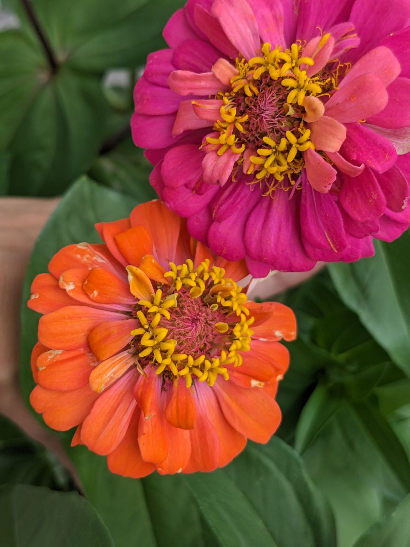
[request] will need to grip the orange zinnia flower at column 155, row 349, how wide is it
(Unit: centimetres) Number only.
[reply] 6.1
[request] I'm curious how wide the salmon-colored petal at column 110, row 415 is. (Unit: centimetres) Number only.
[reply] 0.9
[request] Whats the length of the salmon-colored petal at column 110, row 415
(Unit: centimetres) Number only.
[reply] 2.1
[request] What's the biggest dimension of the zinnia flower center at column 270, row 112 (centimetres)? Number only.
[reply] 3.0
